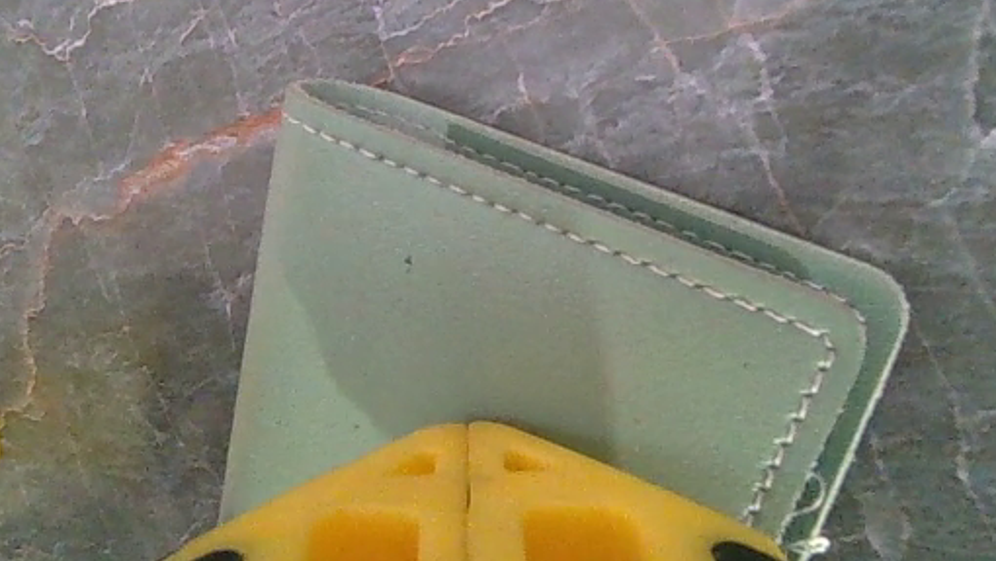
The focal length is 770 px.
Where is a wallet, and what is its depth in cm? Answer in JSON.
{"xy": [457, 270], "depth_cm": 9.4}
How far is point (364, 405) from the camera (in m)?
0.10
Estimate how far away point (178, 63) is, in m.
0.13
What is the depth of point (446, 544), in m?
0.07
